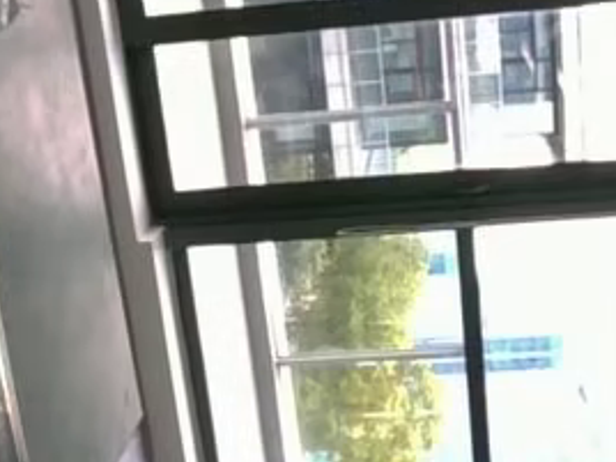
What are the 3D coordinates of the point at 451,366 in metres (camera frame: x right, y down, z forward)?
(0.484, 0.453, 3.366)

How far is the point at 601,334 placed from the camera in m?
3.23

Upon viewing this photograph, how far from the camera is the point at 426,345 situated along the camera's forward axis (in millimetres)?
3364

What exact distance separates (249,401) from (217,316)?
0.33 m

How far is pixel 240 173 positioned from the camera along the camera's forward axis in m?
3.26

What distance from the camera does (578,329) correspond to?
3.24 meters

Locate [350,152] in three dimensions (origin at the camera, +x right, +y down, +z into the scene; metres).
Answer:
(0.136, -0.250, 3.160)

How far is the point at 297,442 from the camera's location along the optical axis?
11.725 ft

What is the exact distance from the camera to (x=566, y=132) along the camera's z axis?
9.743 feet

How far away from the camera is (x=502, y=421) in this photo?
3370 millimetres

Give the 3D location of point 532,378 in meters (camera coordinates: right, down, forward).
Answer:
(0.744, 0.485, 3.312)

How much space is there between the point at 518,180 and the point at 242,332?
112.2 centimetres

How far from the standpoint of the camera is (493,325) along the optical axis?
10.813 feet

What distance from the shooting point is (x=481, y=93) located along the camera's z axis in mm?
2992
